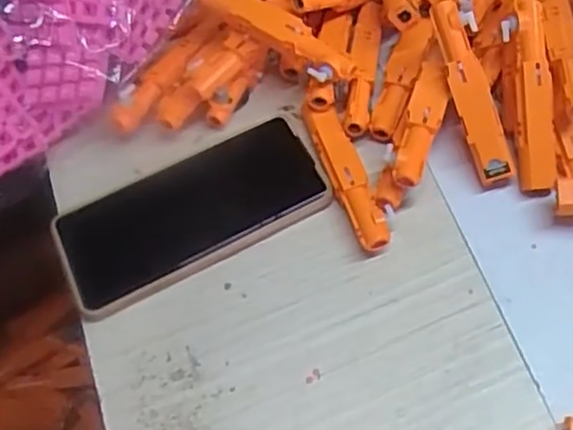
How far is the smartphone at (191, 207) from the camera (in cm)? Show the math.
Edges: (66, 273), (310, 154)
Physical span across the line of sight ≈ 17.0 cm
Span in pixels = √((310 − 66)² + (273 − 154)²) = 271 px
Focal length ≈ 680 px
Distance from the camera = focal length × physical span / span in pixels = 680 × 17.0 / 271 = 42.7 cm
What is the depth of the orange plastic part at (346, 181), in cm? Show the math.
Edges: (317, 109), (380, 250)
Physical span across the line of sight ≈ 9.9 cm
Span in pixels = √((380 − 317)² + (250 − 109)²) = 154 px
Distance from the camera = focal length × physical span / span in pixels = 680 × 9.9 / 154 = 43.7 cm
